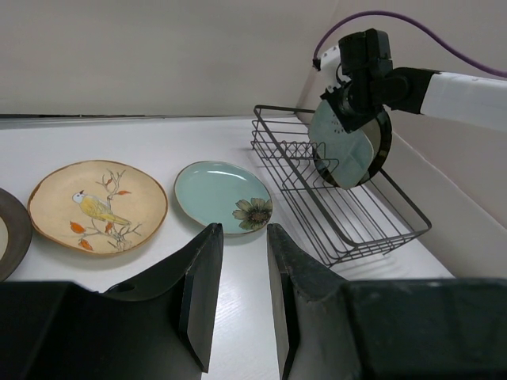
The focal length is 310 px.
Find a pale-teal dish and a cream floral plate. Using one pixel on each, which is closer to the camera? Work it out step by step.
Pale-teal dish: at (215, 191), depth ≈ 61.9 cm
Cream floral plate: at (99, 207), depth ≈ 49.6 cm
Depths: 49.6 < 61.9
Answer: cream floral plate
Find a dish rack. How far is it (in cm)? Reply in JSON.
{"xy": [368, 219], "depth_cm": 74.7}
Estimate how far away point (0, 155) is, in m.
0.508
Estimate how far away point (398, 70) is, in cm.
43.5
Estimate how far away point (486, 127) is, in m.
0.381
